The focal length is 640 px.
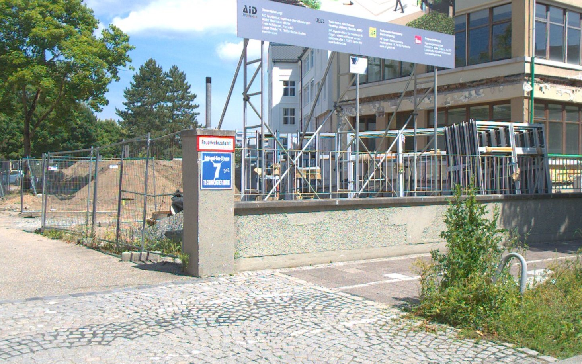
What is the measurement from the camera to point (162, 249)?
11.3 metres

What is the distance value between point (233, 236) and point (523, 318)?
4.12m

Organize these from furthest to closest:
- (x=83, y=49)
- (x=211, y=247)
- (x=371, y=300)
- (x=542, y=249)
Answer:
(x=83, y=49) > (x=542, y=249) > (x=211, y=247) > (x=371, y=300)

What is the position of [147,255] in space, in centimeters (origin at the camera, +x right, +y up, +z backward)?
(-235, -116, -1050)

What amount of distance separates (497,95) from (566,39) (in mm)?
10167

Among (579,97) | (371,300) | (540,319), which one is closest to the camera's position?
(540,319)

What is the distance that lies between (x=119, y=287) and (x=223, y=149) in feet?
7.46

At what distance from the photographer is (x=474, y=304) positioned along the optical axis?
6.84 m

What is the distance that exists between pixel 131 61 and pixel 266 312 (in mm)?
29639

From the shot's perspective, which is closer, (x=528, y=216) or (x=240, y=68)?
(x=240, y=68)

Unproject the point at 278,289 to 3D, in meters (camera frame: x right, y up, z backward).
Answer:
(-0.16, -1.31, -8.19)

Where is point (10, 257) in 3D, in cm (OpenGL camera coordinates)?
(-499, -127, -1134)

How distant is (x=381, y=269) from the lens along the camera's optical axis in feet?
32.1

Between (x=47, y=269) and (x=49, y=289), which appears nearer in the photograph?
(x=49, y=289)

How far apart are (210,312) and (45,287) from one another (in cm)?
252

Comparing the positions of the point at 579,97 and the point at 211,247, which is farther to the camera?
the point at 579,97

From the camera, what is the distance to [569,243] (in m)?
12.3

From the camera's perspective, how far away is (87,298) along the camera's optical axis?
25.1 feet

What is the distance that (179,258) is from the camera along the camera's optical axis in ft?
34.8

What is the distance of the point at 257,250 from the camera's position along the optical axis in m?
9.46

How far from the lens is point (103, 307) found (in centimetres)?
704

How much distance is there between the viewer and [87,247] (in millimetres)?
12864

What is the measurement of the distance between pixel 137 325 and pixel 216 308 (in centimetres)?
101
